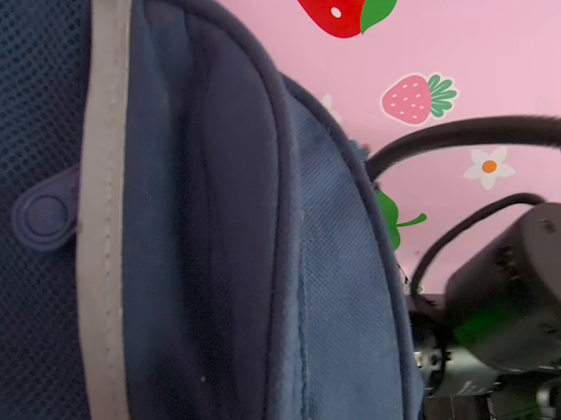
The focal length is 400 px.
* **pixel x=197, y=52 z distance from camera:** 3.4 inches
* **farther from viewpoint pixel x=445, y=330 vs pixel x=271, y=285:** pixel x=445, y=330
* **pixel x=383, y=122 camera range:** 24.1 inches
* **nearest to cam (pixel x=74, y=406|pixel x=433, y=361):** pixel x=74, y=406
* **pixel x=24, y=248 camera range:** 3.3 inches
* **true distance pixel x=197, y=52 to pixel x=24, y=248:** 2.2 inches
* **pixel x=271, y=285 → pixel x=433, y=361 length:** 6.6 inches
